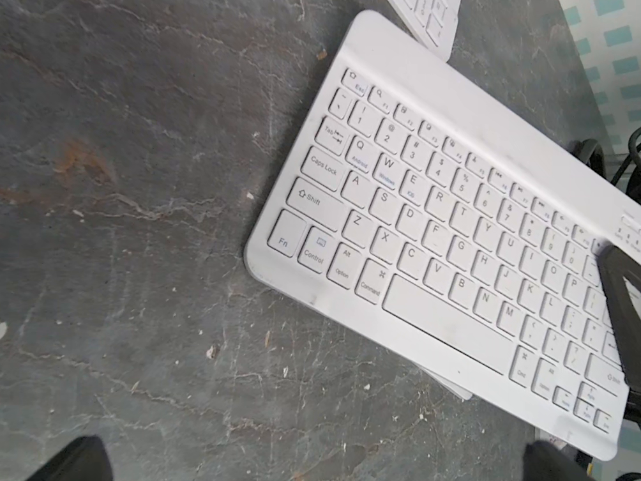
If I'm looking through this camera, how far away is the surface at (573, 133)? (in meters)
0.578 m.
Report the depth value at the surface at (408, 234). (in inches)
9.1 in.
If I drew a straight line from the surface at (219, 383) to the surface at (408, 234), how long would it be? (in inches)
4.6 in.
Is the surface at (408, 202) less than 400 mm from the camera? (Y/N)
Y.
